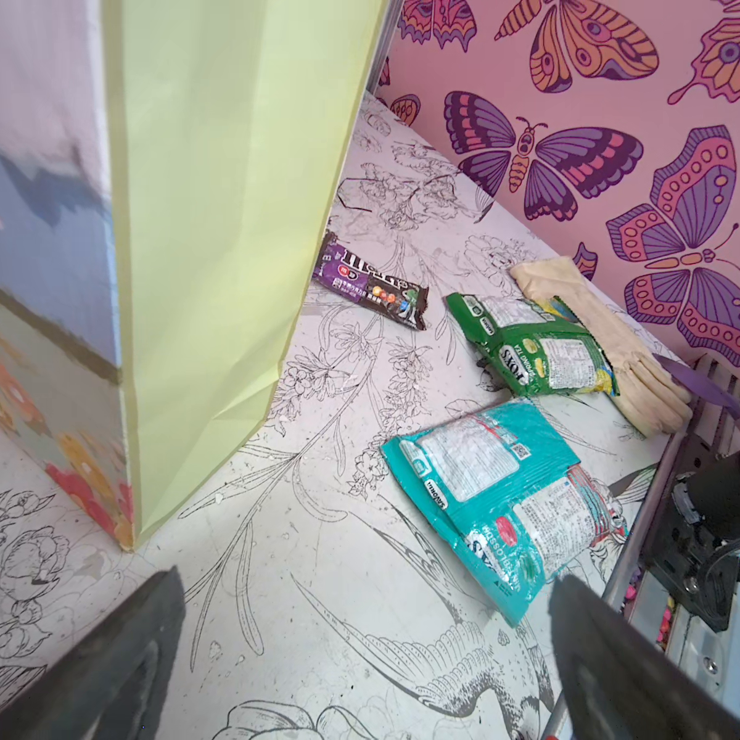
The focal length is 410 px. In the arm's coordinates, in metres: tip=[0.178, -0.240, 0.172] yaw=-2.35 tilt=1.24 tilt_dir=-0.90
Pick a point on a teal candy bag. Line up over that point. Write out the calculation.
Teal candy bag: pixel (492, 476)
Spot straight below the gripper: (258, 692)
Offset right in the picture: about 0.140 m
Offset up in the picture: about 0.119 m
Picture right, in the arm's axes = (cos(yaw), sin(yaw)) = (cos(-2.35), sin(-2.35)) = (-0.703, -0.711)
Picture up, in the arm's axes = (-sin(yaw), cos(yaw)) = (0.711, -0.703)
Move = offset right * picture right + offset up * picture up = 0.140 * (-0.703, -0.711) + 0.119 * (0.711, -0.703) = (-0.014, -0.183) m
New position = tip + move = (0.178, -0.240) + (-0.014, -0.183) = (0.164, -0.423) m
Length of the move = sqrt((-0.014)^2 + (-0.183)^2) = 0.184 m
Already lined up (within 0.02 m)? 0.184 >= 0.02, so no
